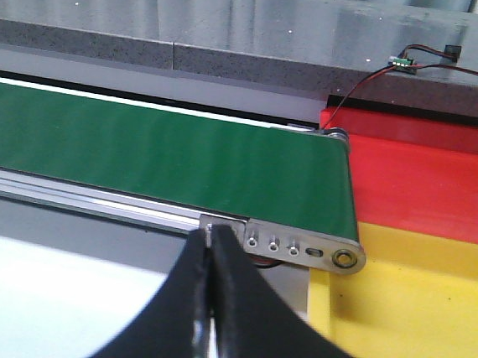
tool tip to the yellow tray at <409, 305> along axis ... 0.161 m
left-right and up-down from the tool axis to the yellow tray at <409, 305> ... Right: 0.152 m, down: 0.156 m
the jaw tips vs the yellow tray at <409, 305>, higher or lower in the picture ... Higher
